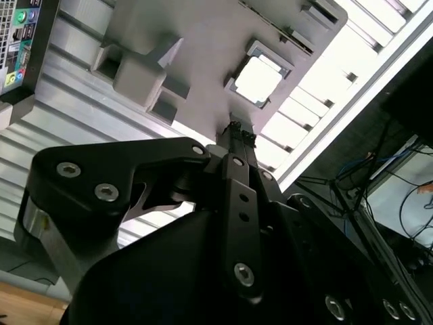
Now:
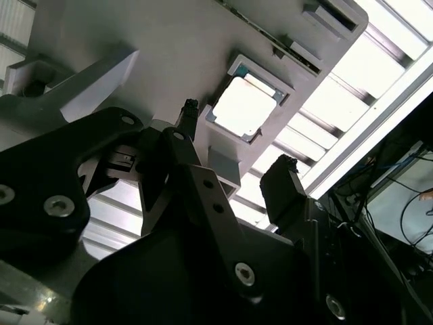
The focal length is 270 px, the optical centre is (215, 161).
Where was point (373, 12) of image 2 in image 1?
[352, 11]
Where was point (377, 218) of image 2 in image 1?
[378, 211]
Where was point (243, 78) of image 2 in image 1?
[258, 57]
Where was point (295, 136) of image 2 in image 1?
[295, 105]
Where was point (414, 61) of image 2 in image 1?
[383, 47]
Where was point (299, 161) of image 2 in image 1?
[299, 127]
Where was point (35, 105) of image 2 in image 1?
[147, 57]
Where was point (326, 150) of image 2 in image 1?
[320, 118]
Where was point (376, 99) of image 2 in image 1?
[357, 77]
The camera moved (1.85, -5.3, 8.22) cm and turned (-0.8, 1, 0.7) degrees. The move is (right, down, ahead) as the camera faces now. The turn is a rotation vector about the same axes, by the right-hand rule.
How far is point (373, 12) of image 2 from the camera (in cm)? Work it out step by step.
Match in image 1: (352, 11)
Lens distortion: small
With the camera's turn undone = (352, 11) rotated by (0.8, -1, -0.7) degrees = (345, 6)
Shift in x = 345 - 373 = -28 px
Pixels from centre = 345 - 215 = 130 px
Depth = (focal length × move right - pixels from centre × move ahead) / shift = (270 × 1.85 - 130 × 8.22) / (-28) = (499.5 - 1068.6) / (-28) = -569.1 / (-28) = 20.3 cm
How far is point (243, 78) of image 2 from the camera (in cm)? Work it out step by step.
Match in image 1: (258, 57)
Lens distortion: small
With the camera's turn undone = (258, 57) rotated by (0.8, -1, -0.7) degrees = (252, 52)
Shift in y = 52 - 78 = -26 px
Pixels from centre = 52 - 161 = -109 px
Depth = (focal length × move down - pixels from centre × move ahead) / shift = (270 × (-5.3) - (-109) × 8.22) / (-26) = (-1431 - (-895.98)) / (-26) = -535.02 / (-26) = 20.6 cm
